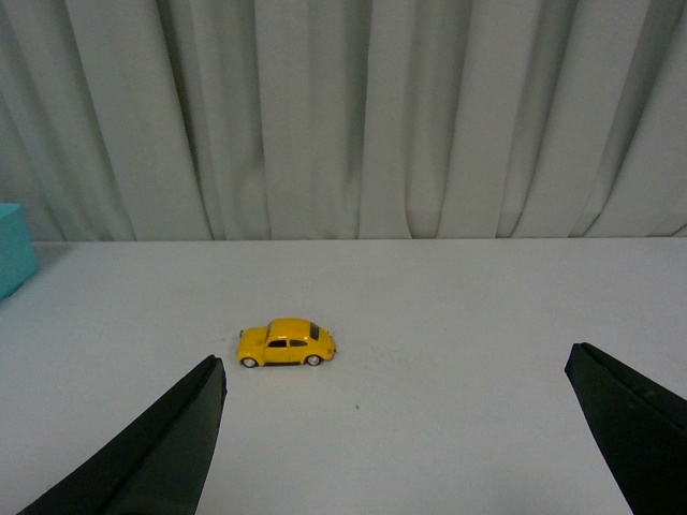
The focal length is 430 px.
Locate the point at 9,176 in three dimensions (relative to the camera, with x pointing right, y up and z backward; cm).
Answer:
(-48.1, 12.4, -60.8)

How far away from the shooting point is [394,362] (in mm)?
447

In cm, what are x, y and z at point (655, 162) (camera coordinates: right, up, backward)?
(44.2, 14.2, -60.0)

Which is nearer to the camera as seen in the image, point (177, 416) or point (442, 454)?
point (177, 416)

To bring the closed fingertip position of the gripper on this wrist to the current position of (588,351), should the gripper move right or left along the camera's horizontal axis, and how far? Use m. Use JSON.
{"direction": "right", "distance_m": 0.046}

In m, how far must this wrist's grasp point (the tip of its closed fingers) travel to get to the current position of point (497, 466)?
0.303

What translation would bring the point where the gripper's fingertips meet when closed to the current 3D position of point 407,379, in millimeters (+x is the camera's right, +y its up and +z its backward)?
(55, -94, -325)

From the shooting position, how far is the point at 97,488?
6.2 cm

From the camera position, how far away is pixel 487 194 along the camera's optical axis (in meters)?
0.624

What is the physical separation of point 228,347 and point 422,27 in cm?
44.0

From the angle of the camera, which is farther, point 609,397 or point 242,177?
point 242,177

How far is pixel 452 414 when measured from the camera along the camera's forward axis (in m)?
0.387

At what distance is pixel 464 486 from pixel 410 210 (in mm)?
413

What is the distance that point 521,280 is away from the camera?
0.601m

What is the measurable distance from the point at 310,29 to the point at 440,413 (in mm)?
448

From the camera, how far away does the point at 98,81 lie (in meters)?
0.528

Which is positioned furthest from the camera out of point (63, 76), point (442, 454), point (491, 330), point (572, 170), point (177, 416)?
point (572, 170)

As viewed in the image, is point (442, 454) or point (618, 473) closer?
point (618, 473)

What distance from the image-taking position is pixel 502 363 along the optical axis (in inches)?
17.39

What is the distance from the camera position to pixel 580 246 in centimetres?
68.7

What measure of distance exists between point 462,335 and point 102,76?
1.760ft

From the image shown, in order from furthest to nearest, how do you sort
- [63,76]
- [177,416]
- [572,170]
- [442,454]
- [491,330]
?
[572,170] > [63,76] > [491,330] > [442,454] > [177,416]

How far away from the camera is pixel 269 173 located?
1.979ft

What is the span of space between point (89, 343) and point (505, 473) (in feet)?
1.463

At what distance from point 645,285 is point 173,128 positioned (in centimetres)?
67.6

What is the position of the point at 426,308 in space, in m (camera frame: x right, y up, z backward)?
(0.103, -0.057, -0.535)

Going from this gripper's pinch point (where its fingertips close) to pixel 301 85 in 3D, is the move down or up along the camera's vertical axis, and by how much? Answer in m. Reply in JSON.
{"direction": "up", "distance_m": 0.246}
